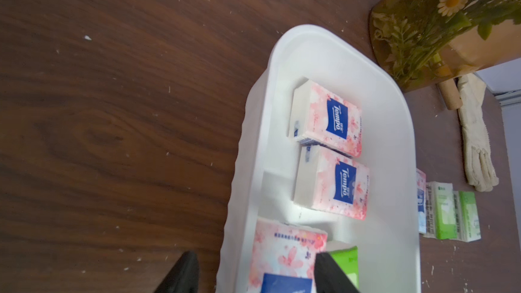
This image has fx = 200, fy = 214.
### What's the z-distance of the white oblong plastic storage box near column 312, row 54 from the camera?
Approximately 17 centimeters.

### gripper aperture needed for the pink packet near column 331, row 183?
Approximately 5 centimeters.

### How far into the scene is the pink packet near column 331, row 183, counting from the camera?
Approximately 18 centimeters.

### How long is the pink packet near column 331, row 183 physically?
Approximately 8 centimeters.

